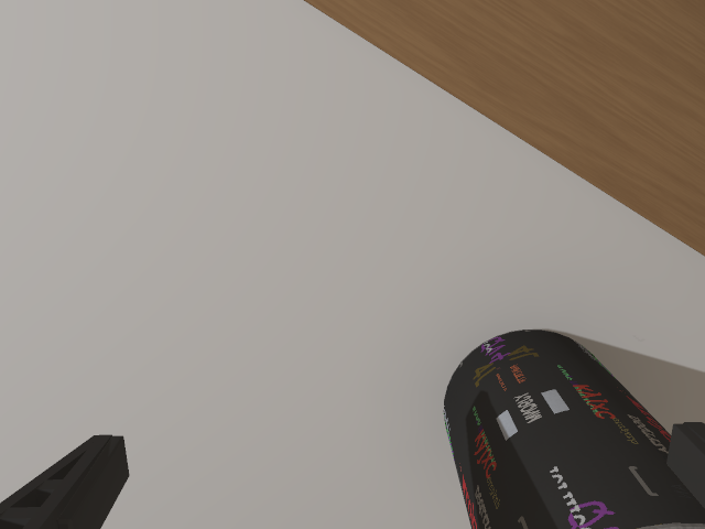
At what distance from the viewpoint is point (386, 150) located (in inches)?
8.53

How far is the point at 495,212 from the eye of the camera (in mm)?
221

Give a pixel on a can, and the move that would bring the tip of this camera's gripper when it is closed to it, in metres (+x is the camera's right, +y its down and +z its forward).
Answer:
[557,442], offset (0.044, 0.009, 0.034)

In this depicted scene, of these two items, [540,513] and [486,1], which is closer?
[540,513]

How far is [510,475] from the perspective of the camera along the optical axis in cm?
15.5

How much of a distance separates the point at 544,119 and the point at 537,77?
0.59 inches

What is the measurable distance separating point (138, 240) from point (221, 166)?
1.74 inches

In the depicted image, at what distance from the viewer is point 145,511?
0.838 feet

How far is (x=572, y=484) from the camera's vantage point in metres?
0.137

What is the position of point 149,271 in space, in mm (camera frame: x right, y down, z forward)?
(-79, 3, 230)

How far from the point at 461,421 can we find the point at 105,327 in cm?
14.3

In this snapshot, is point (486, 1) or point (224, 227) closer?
point (486, 1)

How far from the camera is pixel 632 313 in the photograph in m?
0.229

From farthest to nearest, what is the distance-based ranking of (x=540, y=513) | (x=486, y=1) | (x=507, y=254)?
(x=507, y=254) → (x=486, y=1) → (x=540, y=513)

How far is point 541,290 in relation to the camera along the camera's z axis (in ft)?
0.747

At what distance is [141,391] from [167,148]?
100 mm

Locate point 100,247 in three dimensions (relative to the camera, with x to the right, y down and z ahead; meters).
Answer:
(-0.097, -0.007, 0.228)

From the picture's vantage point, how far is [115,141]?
0.218 meters
